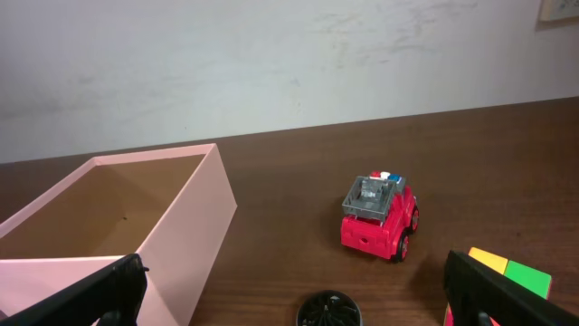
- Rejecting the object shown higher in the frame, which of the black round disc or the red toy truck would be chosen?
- the black round disc
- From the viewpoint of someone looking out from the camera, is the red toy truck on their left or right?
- right
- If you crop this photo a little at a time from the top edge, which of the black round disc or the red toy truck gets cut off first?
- the red toy truck
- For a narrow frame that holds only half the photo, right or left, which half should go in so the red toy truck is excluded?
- left
